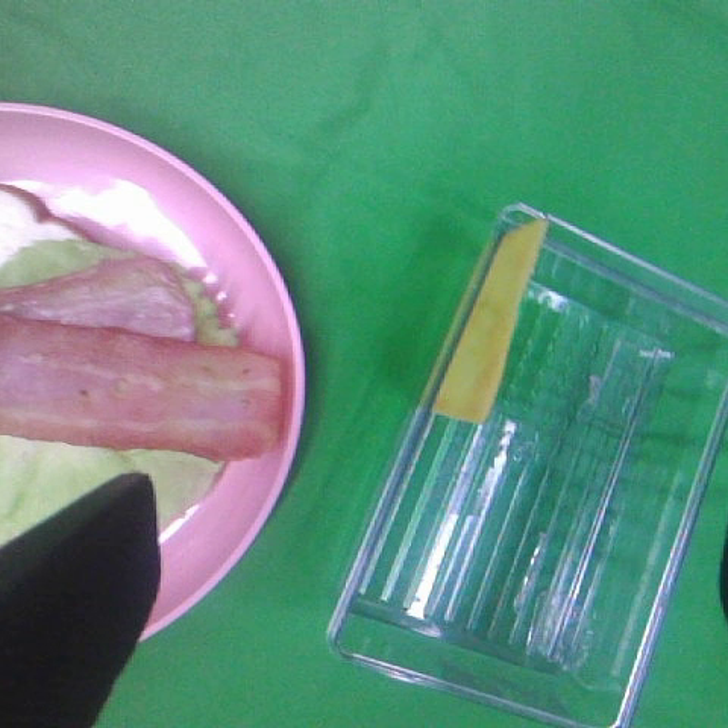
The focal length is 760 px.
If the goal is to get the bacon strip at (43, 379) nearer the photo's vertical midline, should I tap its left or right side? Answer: left
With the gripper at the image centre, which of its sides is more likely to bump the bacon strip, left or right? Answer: left
